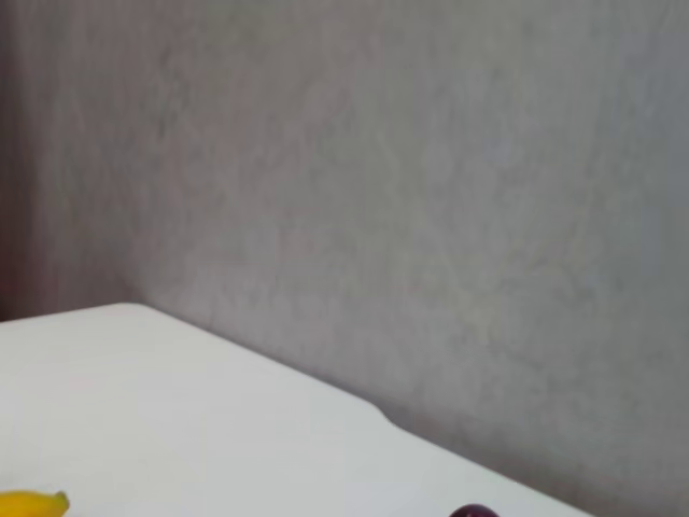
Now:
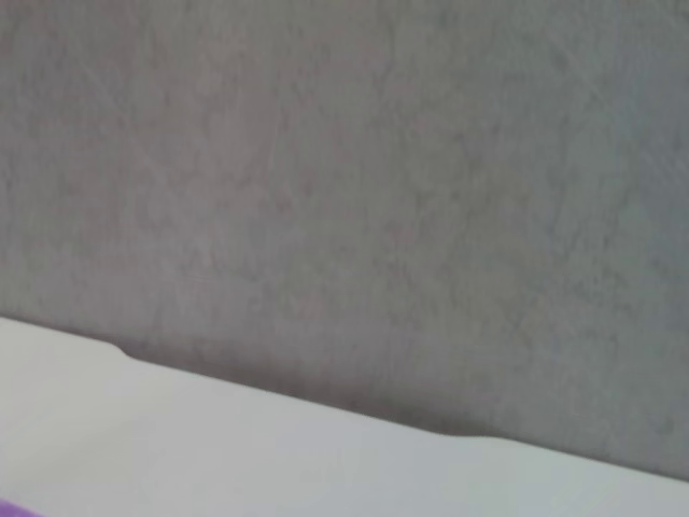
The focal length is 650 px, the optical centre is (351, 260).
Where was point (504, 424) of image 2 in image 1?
out of view
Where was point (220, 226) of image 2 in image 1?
[502, 306]
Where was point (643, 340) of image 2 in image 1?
out of view
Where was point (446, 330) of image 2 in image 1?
out of view
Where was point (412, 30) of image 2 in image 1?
out of view
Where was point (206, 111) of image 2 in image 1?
[500, 184]
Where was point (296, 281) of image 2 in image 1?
[588, 378]
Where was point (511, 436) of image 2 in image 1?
out of view
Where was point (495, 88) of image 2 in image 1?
out of view
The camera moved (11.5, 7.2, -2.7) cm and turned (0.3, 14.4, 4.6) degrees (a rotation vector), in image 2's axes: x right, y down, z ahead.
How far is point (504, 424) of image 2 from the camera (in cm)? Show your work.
In image 1: out of view, so can't triangulate
Depth by eye: about 57.7 cm
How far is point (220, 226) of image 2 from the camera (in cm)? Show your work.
In image 1: (502, 306)
Lens distortion: small
Corrected for the turn = (502, 306) rotated by (-0.3, -14.4, -4.6) degrees = (339, 303)
Shift in x = 339 - 220 = 119 px
Pixels from centre = 339 - 351 = -12 px
Depth = (focal length * move right - pixels from centre * move ahead) / shift = (650 * 11.5 - (-12) * (-2.7)) / 119 = (7475 - 32.4) / 119 = 7442.6 / 119 = 62.5 cm
